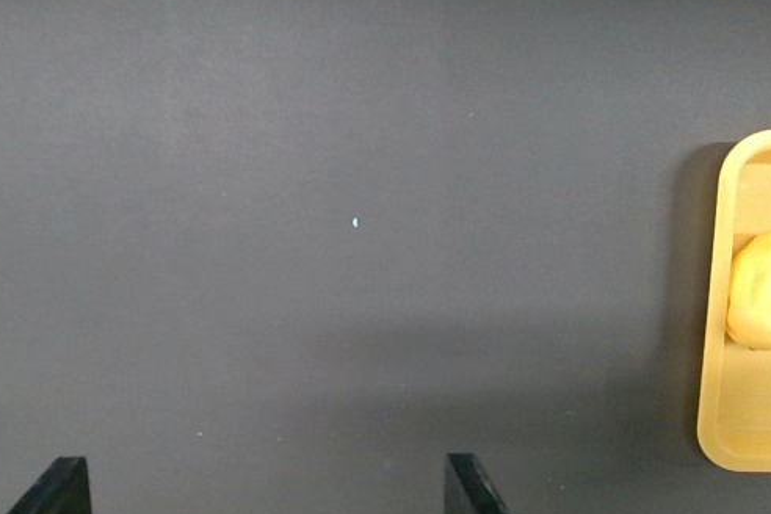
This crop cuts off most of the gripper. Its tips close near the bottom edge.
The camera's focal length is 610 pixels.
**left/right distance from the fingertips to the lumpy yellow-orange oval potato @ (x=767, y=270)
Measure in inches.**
Right: 14 inches.

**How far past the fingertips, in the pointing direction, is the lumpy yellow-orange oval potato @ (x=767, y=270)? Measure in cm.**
~28 centimeters.

